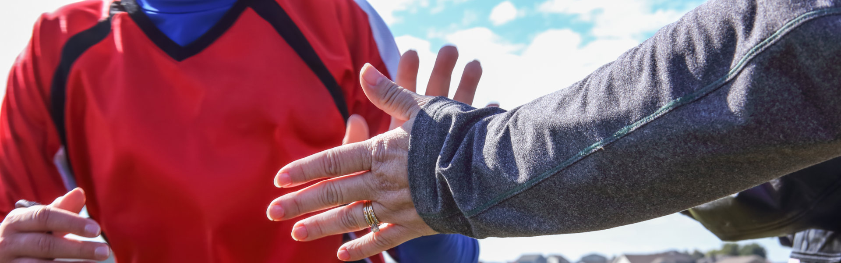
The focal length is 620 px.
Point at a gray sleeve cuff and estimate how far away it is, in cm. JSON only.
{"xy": [426, 163], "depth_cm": 46.1}
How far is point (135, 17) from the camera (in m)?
0.670
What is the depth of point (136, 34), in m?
0.658
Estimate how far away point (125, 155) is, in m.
0.607
